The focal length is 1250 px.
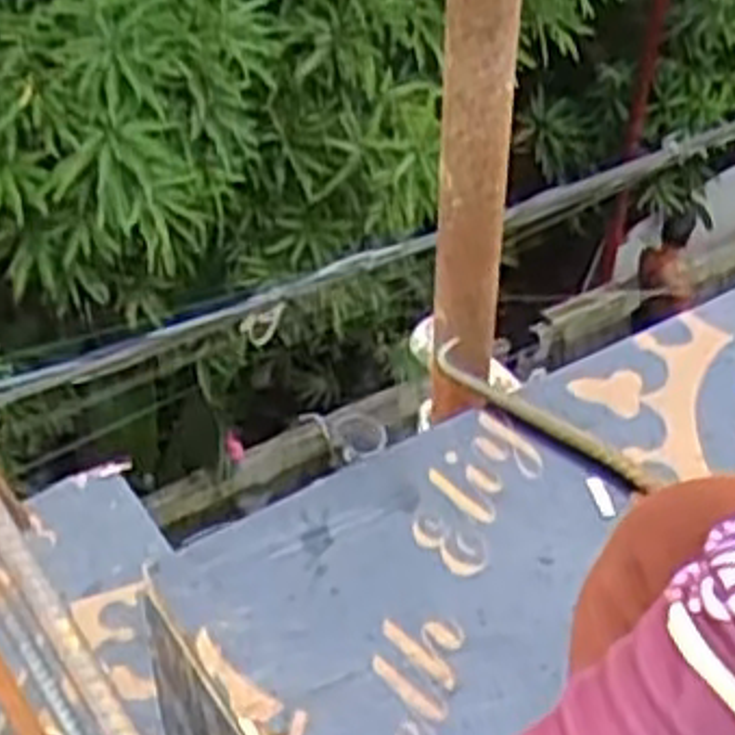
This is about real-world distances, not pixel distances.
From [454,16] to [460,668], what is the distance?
433 millimetres

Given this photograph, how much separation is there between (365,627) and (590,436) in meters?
0.162

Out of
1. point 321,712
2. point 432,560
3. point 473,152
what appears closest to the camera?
point 321,712

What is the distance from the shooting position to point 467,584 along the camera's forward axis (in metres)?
0.566

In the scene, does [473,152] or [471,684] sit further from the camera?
[473,152]

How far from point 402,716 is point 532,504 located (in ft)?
0.444

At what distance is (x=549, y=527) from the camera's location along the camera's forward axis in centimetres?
59.2

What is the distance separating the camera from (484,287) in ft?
3.075

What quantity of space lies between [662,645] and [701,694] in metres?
0.020

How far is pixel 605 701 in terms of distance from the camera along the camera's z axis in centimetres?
33.0

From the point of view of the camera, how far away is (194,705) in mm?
574

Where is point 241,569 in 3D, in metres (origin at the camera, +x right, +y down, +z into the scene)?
(-0.058, 0.093, 0.570)

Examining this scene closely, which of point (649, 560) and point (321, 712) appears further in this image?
point (321, 712)

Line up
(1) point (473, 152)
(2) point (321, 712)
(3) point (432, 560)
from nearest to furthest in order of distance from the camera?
(2) point (321, 712), (3) point (432, 560), (1) point (473, 152)

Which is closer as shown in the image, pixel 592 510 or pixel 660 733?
pixel 660 733

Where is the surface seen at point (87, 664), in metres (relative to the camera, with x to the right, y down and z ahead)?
(-0.124, 0.132, 0.552)

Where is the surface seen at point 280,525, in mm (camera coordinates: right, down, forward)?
(-41, 75, 587)

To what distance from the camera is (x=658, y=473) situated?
61.4 cm

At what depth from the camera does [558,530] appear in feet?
1.937

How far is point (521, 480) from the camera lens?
0.611m

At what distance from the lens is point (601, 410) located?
0.643 meters

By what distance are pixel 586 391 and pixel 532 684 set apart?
0.182 metres

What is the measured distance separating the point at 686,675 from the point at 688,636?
12 millimetres
